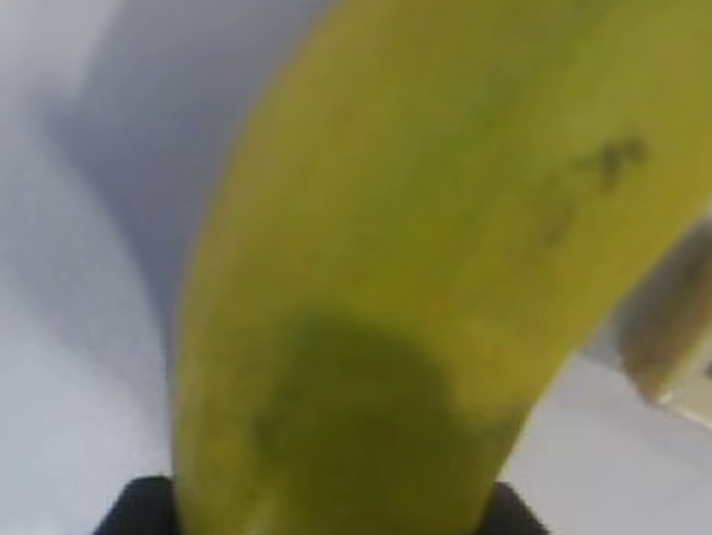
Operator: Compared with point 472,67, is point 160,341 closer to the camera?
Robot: No.
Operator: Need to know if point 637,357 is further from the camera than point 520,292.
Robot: Yes.
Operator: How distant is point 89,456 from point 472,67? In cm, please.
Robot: 8.0 cm.
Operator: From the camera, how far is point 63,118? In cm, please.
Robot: 11.8 cm.
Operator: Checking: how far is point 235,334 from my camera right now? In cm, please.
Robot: 8.8 cm.
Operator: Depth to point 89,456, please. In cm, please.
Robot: 13.7 cm.
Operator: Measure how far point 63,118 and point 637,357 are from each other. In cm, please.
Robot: 7.5 cm.
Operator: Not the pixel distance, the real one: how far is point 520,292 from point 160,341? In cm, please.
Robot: 5.8 cm.
